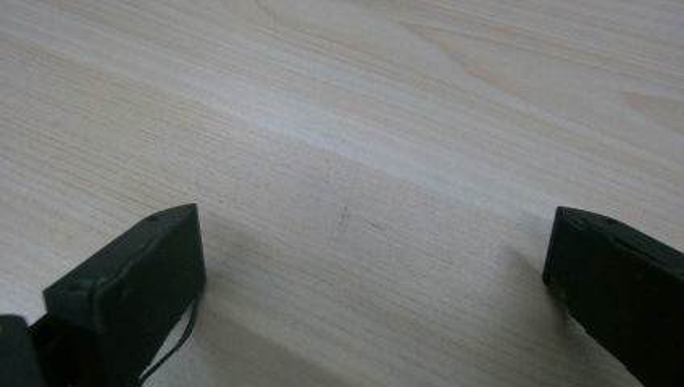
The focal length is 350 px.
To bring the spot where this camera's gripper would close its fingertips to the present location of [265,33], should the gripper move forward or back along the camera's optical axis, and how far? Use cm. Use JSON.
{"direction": "forward", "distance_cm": 3.7}

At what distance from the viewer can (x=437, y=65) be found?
5.54 inches

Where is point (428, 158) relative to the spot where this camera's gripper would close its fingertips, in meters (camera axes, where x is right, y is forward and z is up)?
(0.021, 0.006, 0.018)

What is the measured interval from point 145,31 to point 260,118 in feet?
0.239

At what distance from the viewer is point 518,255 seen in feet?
0.329

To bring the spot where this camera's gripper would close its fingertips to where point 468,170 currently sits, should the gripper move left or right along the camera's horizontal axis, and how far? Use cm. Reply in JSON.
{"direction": "right", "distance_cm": 3.4}

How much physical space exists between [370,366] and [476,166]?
0.238ft

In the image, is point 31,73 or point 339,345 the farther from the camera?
point 31,73

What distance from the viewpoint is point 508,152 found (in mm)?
121

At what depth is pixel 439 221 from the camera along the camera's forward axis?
106mm

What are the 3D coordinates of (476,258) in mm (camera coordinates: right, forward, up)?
(38, 99, -19)

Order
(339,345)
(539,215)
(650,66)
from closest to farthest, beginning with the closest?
(339,345), (539,215), (650,66)

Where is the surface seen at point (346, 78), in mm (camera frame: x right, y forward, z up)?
(2, 136, 45)

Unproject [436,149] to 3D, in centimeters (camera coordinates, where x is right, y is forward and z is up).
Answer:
(3.3, 12.1, 1.5)

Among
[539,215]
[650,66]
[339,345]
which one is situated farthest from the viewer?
[650,66]

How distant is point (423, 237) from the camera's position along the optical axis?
0.102 m

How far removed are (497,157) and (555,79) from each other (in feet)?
0.153

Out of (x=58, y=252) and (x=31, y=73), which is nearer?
(x=58, y=252)

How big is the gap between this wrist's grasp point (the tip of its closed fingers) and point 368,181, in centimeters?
1.0

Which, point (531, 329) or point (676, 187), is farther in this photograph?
point (676, 187)

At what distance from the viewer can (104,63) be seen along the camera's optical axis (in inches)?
5.44

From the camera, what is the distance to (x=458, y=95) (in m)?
0.133

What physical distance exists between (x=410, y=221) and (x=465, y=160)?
0.032 meters

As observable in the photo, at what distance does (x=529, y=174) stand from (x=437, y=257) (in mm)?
46

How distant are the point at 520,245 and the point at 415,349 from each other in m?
0.046

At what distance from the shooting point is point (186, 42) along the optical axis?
0.475ft

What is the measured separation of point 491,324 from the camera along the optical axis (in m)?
0.087
